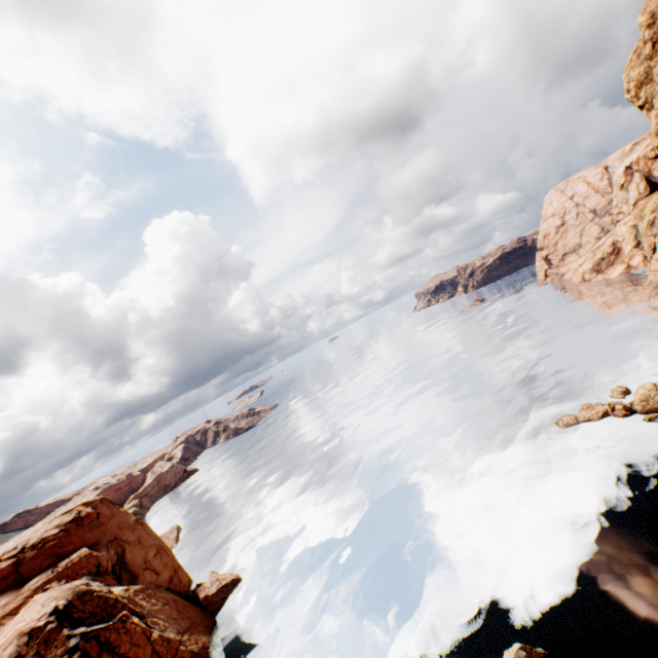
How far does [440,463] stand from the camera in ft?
152

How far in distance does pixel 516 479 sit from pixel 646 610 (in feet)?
51.2

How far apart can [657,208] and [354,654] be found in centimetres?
9136

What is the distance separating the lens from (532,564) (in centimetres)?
2667

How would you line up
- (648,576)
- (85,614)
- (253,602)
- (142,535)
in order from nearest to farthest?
1. (648,576)
2. (85,614)
3. (253,602)
4. (142,535)

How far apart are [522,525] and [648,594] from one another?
31.7 ft

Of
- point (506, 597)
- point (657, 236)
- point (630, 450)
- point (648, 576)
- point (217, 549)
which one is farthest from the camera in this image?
point (657, 236)

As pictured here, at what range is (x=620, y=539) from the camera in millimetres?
25047

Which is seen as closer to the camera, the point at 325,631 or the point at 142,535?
the point at 325,631

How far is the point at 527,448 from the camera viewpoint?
39.8 metres

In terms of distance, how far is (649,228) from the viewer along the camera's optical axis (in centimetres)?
6731

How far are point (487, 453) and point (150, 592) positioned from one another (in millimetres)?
44285

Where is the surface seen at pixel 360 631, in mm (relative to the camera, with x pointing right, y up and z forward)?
(2751, -26560, 28859)

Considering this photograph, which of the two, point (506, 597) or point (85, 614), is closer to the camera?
point (506, 597)

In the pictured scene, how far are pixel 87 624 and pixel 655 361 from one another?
6758 centimetres

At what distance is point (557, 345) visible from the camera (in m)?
62.1

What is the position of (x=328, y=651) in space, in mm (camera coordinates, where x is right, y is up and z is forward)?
(-45, -28135, 28719)

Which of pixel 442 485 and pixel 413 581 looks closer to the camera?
pixel 413 581

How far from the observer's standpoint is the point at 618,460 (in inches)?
1246

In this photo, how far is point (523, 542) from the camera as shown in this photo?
28.8 metres

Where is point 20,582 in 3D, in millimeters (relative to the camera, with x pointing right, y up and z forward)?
(-34657, -28429, 36906)

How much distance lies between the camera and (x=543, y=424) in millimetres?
42688

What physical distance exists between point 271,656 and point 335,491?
2398 cm
